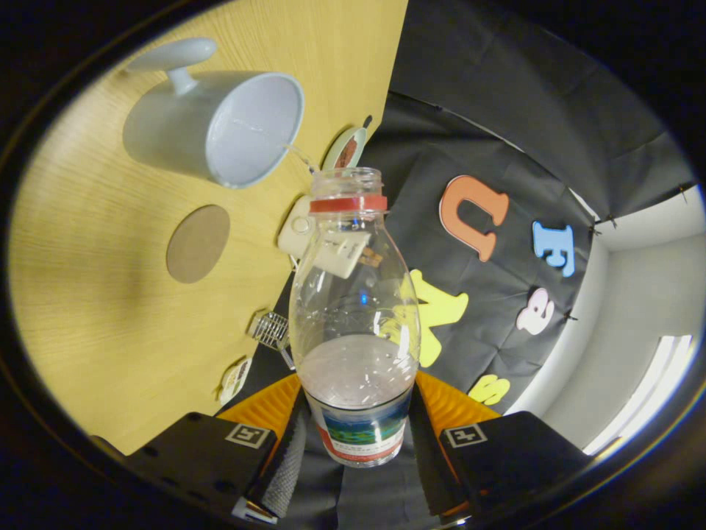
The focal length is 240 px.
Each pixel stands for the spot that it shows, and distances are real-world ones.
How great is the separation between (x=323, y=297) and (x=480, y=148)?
1.04 metres

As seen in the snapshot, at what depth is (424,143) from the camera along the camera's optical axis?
76.6 cm

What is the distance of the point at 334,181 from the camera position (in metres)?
0.09

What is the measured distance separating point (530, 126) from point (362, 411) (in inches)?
44.68

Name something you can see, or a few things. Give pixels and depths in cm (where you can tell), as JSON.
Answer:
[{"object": "round coaster", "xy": [198, 243], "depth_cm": 25.3}, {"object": "table", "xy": [101, 309]}, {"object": "cup", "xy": [215, 124]}, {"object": "bottle", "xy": [354, 309], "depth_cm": 8.9}]

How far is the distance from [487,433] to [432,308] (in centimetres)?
79.3

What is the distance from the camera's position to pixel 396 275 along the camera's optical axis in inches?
3.66

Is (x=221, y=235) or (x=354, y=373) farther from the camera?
(x=221, y=235)

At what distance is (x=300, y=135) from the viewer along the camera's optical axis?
35.0 cm

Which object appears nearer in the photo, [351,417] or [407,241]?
[351,417]

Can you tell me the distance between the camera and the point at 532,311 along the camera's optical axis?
2.930ft

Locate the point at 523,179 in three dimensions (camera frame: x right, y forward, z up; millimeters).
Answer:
(756, 812, 451)

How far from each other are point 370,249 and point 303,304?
0.120 feet

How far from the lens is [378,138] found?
76.2 cm

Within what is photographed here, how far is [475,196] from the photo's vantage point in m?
0.81

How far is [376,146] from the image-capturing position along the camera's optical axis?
757 mm

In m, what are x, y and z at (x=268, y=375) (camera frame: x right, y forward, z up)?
(-0.315, 0.758, -0.457)

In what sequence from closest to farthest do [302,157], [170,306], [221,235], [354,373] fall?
1. [354,373]
2. [170,306]
3. [221,235]
4. [302,157]
